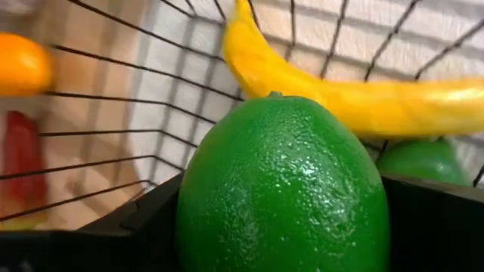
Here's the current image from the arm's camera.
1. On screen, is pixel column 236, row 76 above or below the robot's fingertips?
above
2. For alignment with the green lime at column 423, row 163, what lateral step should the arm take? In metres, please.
right 0.084
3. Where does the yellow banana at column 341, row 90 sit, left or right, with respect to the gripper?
right
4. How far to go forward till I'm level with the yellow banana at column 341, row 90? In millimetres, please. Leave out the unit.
38
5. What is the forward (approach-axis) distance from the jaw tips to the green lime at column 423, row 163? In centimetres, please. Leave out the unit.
2.0
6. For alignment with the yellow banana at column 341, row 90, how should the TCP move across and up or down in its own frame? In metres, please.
right 0.042 and up 0.032
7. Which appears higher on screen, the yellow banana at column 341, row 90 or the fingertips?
the yellow banana at column 341, row 90
